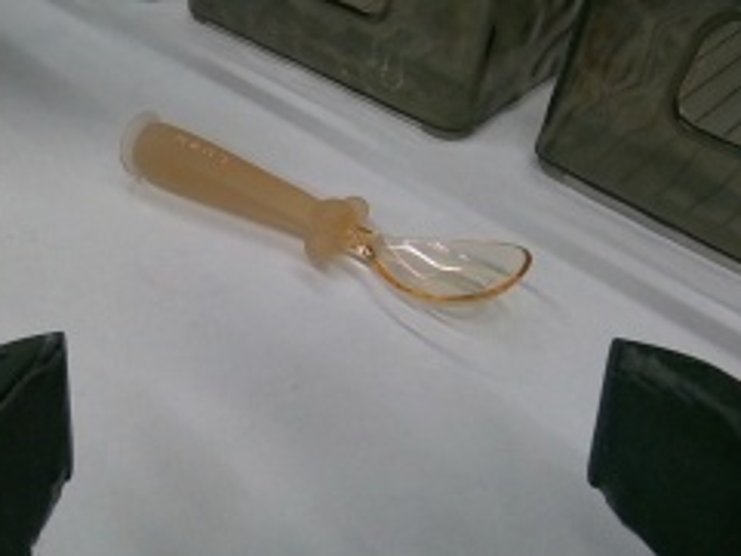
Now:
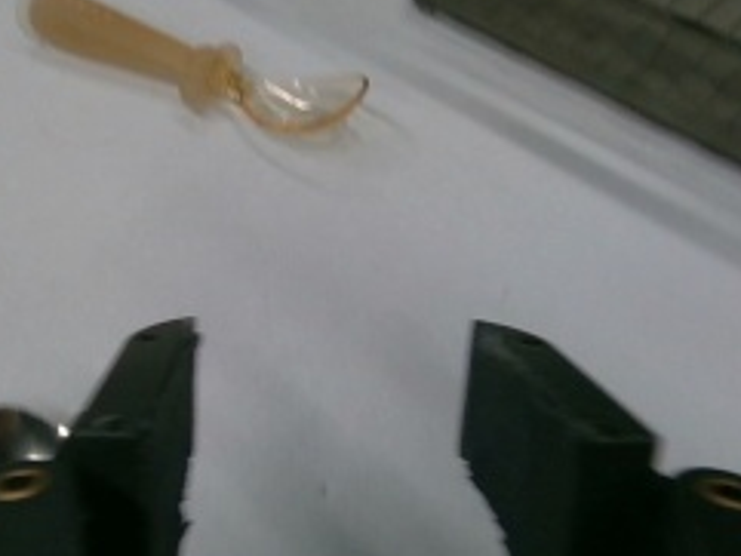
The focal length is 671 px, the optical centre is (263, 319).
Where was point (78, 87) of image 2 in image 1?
[183, 230]
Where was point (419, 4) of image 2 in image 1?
[545, 166]
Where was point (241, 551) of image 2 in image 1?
out of view
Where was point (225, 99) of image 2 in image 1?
[351, 256]
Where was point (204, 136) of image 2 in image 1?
[330, 295]
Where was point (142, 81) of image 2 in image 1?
[255, 228]
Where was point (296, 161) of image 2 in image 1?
[439, 331]
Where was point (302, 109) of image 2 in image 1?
[437, 271]
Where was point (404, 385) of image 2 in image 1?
out of view
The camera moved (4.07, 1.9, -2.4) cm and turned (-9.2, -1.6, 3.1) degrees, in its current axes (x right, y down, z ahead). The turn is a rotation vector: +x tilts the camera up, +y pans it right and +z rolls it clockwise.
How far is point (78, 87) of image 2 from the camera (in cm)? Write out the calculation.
Match in image 1: (183, 230)
Lens distortion: small
Corrected for the turn = (183, 230) rotated by (9.2, 1.6, -3.1) degrees = (192, 122)
Shift in x = 192 - 78 = 114 px
Pixels from centre = 192 - 263 = -71 px
Depth = (focal length · move right - pixels from centre · move ahead) / shift = (671 · 4.07 - (-71) · (-2.4)) / 114 = (2730.97 - 170.4) / 114 = 2560.57 / 114 = 22.5 cm
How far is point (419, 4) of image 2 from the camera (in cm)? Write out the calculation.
Match in image 1: (545, 166)
Lens distortion: small
Corrected for the turn = (545, 166) rotated by (9.2, 1.6, -3.1) degrees = (571, 28)
Shift in x = 571 - 419 = 152 px
Pixels from centre = 571 - 263 = 308 px
Depth = (focal length · move right - pixels from centre · move ahead) / shift = (671 · 4.07 - 308 · (-2.4)) / 152 = (2730.97 - (-739.2)) / 152 = 3470.17 / 152 = 22.8 cm
